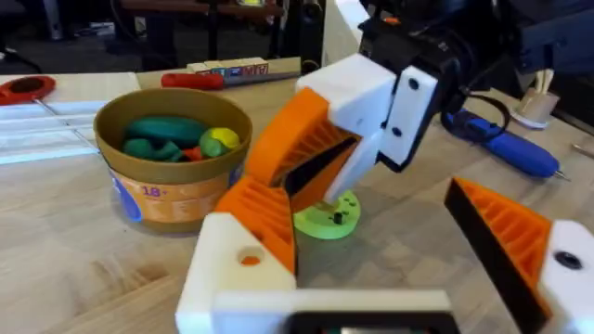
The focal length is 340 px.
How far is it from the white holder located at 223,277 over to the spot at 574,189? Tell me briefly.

Going straight from the white holder located at 223,277 to the spot at 574,189 covers 25.0 inches.

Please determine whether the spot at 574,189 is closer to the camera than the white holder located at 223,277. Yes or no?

no

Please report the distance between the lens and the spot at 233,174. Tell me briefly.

The distance from the camera to the spot at 233,174 is 12.4 inches.

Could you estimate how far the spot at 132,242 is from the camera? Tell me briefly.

Along the camera's viewing axis, the spot at 132,242 is 12.6 inches out.

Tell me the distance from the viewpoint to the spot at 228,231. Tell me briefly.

From the viewpoint of this photo, the spot at 228,231 is 6.8 inches away.

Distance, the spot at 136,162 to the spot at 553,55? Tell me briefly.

As the crow flies, the spot at 136,162 to the spot at 553,55 is 12.2 inches.

